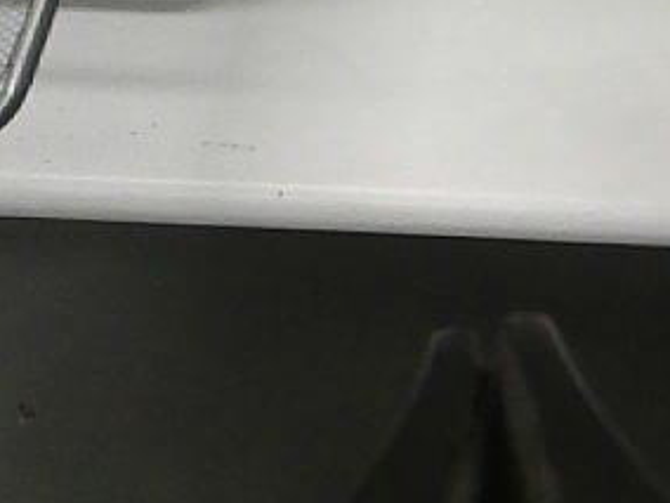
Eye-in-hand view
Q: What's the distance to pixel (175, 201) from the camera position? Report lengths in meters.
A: Its depth is about 0.439 m.
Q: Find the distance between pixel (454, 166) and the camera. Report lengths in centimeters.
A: 42.3 cm.
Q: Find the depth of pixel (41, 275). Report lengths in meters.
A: The depth is 1.162 m.
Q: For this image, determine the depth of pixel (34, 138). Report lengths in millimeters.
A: 456 mm from the camera.
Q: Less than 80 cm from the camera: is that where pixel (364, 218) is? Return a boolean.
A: True
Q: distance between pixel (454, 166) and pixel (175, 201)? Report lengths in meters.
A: 0.103 m
